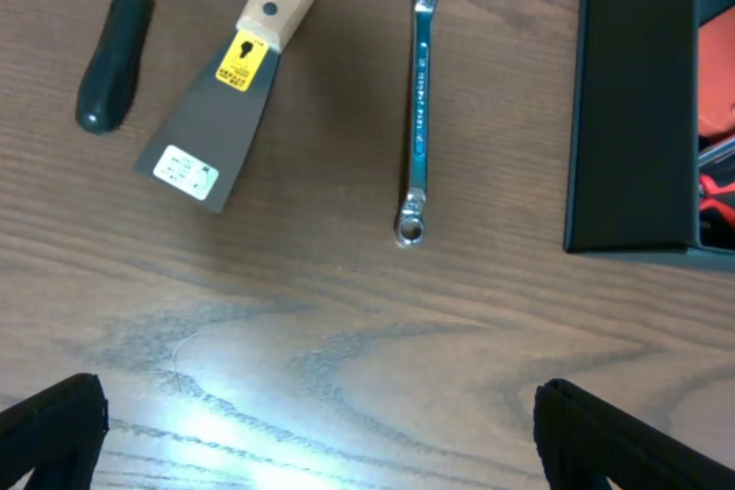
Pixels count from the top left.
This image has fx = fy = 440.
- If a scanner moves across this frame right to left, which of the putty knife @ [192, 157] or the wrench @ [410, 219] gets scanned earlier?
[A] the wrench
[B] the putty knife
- A
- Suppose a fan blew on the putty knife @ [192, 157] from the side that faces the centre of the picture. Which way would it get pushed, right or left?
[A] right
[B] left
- B
